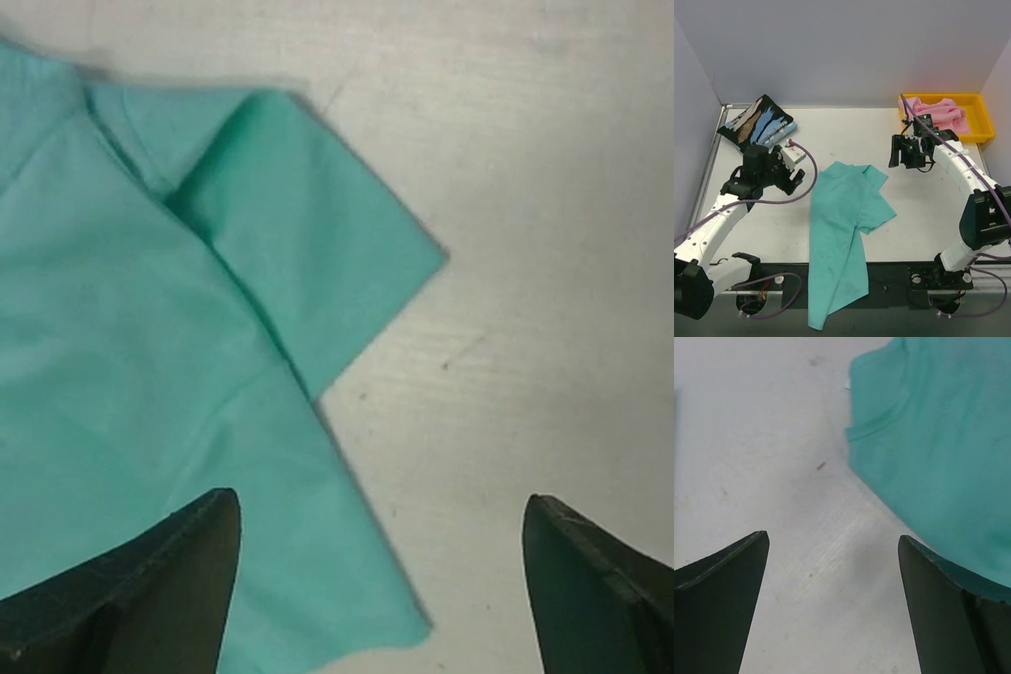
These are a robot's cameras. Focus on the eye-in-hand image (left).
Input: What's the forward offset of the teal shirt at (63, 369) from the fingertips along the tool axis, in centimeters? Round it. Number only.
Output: 13
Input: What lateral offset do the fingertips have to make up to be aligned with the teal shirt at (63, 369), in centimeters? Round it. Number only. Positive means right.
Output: -14
